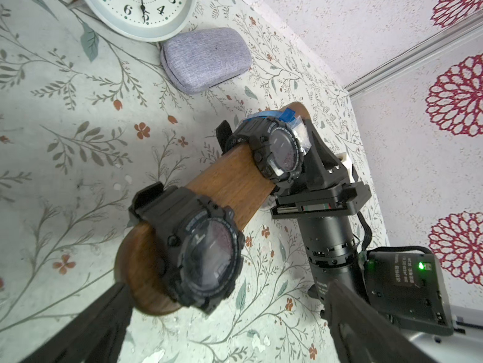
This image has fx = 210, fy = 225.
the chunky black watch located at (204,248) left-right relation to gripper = Left
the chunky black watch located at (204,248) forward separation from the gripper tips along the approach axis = 1.5 centimetres
